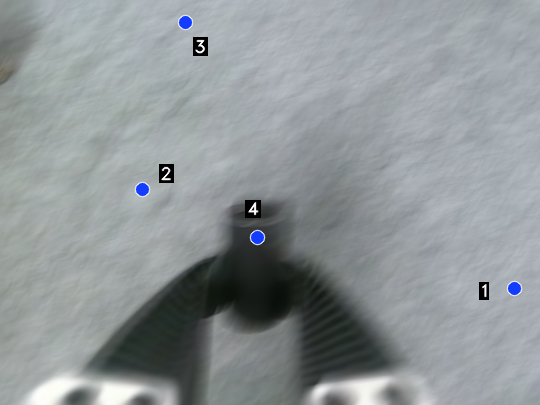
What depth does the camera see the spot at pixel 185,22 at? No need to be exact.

The camera sees the spot at pixel 185,22 at a depth of 31 cm.

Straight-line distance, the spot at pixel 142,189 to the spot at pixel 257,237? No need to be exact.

From the spot at pixel 142,189 to the spot at pixel 257,237 it is 16 cm.

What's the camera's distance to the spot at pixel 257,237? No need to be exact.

Measured from the camera, the spot at pixel 257,237 is 12 cm away.

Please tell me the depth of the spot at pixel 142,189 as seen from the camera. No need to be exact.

The distance from the camera to the spot at pixel 142,189 is 25 cm.

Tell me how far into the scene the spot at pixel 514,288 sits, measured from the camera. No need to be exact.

The spot at pixel 514,288 has a depth from the camera of 23 cm.

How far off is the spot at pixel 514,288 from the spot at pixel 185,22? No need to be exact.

The estimated distance from the spot at pixel 514,288 to the spot at pixel 185,22 is 30 cm.

